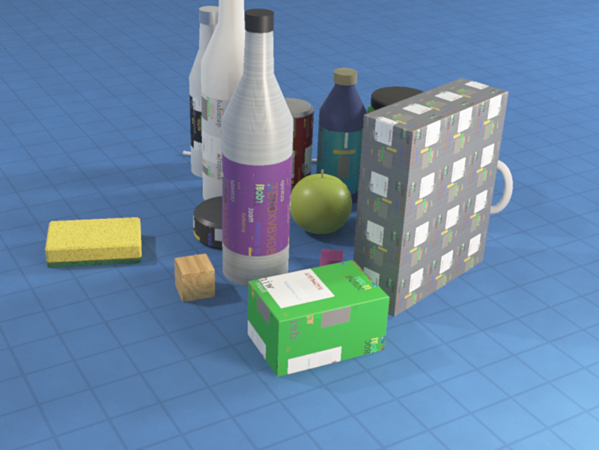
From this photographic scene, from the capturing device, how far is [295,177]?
119.0cm

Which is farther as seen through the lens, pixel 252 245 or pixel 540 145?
pixel 540 145

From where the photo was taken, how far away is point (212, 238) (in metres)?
1.07

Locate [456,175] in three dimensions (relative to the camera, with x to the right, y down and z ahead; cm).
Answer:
(16.8, -5.2, 95.5)

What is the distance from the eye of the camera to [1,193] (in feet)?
3.91

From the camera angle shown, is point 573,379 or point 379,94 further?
point 379,94

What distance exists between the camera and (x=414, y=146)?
0.87 meters

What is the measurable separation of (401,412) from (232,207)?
0.961ft

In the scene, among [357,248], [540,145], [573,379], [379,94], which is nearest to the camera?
[573,379]

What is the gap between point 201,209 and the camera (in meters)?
1.09

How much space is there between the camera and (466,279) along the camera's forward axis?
1039 millimetres

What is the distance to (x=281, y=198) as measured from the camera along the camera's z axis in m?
0.97

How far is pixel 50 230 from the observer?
105.3 cm

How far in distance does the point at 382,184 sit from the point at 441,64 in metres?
0.91

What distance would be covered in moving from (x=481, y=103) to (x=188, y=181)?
0.46 metres

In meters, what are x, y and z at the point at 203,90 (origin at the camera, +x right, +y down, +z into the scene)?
(-0.121, -0.169, 1.121)

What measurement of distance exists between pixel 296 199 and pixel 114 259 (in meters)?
0.23

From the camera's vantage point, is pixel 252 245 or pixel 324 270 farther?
pixel 252 245

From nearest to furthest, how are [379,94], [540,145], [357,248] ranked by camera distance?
[357,248]
[379,94]
[540,145]

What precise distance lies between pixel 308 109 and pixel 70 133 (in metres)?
0.42

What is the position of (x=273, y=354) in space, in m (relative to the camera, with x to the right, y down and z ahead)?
(-0.025, 0.125, 0.862)

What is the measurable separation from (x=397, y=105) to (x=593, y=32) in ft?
4.10

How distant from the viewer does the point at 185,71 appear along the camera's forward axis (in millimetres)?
1660
